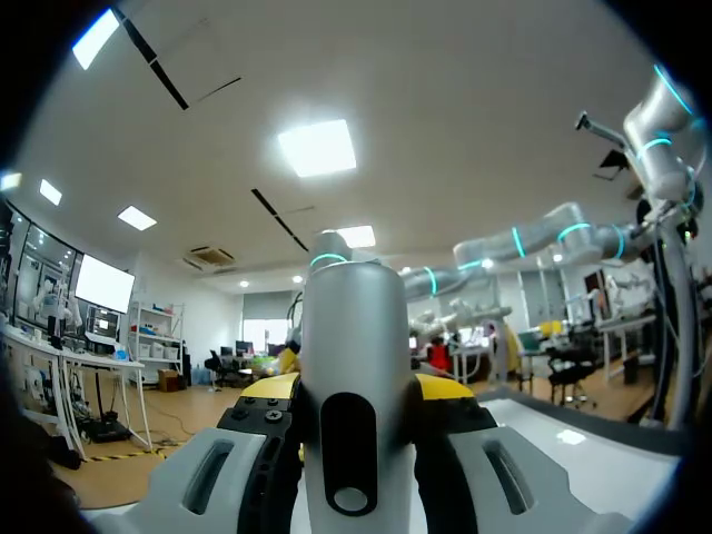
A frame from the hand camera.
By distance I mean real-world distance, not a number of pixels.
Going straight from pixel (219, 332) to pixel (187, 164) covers 15.7 ft.
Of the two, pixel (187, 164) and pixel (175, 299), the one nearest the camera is pixel (187, 164).
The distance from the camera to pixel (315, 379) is 0.3 ft.
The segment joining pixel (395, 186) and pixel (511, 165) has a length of 4.6 ft.
